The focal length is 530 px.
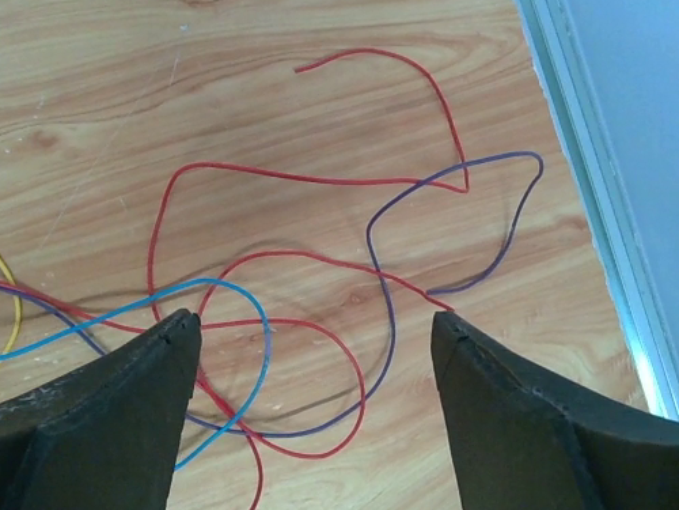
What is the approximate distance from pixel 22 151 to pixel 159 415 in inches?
6.75

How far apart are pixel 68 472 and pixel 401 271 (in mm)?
213

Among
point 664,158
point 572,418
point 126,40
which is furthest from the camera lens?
point 664,158

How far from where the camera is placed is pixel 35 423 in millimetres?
70

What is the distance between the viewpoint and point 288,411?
0.248 m

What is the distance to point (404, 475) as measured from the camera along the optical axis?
10.30 inches

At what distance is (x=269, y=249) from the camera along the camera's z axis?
252mm

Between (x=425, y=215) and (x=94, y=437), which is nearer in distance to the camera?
(x=94, y=437)

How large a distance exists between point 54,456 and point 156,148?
19.5cm

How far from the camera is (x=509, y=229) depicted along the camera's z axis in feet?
0.958

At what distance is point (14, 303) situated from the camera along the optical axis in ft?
0.715

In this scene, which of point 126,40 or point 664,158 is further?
point 664,158

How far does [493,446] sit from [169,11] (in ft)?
0.788

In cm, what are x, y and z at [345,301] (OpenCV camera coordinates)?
(0.3, 2.3, 26.1)

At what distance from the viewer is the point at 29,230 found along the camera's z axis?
222 millimetres

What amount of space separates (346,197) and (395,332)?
0.072 metres

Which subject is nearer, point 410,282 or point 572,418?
point 572,418

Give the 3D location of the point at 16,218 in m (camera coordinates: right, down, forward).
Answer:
(-0.139, -0.016, 0.221)

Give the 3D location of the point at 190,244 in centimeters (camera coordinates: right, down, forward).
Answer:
(-6.9, -0.5, 24.2)

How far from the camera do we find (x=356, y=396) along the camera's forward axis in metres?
0.258

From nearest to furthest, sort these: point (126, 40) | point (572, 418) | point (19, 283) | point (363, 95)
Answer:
point (572, 418), point (19, 283), point (126, 40), point (363, 95)

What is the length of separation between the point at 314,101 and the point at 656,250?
0.837 feet

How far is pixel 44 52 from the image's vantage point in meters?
0.230
